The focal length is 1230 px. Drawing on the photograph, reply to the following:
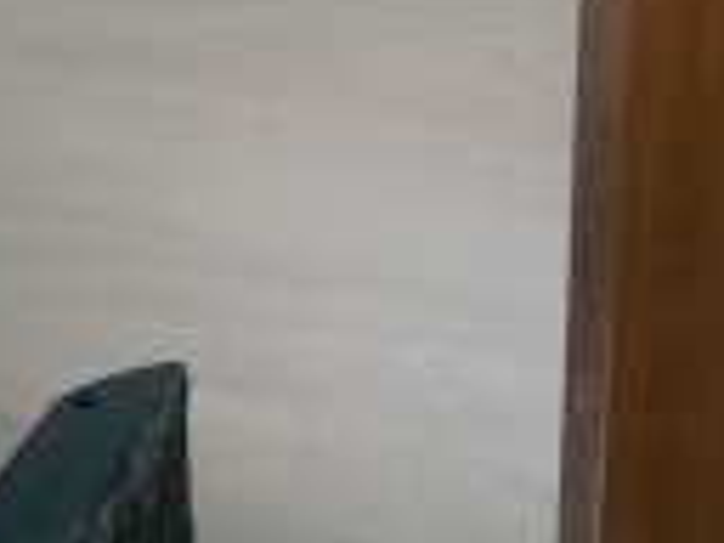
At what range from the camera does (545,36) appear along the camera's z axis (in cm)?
26.7

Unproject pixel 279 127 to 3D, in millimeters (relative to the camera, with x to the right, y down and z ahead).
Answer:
(-18, -32, 278)

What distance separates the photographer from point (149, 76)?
0.303m

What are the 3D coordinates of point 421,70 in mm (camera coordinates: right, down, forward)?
(13, -43, 273)

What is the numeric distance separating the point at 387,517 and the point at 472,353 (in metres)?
0.035

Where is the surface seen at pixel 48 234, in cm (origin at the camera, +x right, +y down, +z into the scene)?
(-7.1, -0.8, 28.5)

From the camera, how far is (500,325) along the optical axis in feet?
0.758

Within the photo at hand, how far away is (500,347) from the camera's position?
0.229 m

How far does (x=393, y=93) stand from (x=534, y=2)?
37mm

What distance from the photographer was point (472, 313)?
23.5 centimetres

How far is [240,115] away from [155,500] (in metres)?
0.203

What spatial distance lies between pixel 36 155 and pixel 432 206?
0.106m

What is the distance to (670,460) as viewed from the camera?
0.088 meters

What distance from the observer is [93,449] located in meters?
0.087

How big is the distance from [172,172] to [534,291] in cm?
9.4

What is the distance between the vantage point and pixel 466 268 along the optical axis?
24.1 centimetres

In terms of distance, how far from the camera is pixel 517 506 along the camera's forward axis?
0.688 ft
